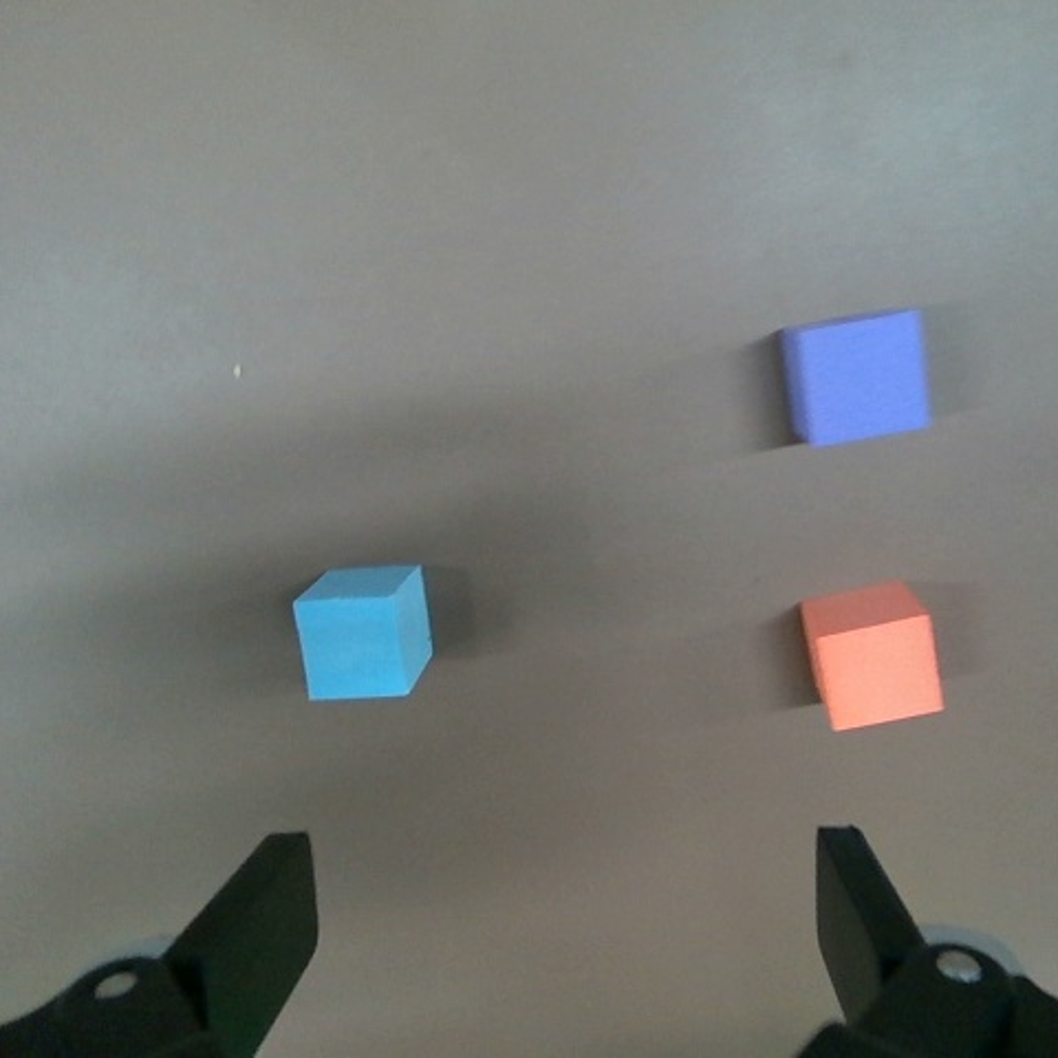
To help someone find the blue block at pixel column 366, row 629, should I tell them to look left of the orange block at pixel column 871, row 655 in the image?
yes
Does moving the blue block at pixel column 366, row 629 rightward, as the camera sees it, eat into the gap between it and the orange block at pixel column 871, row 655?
yes
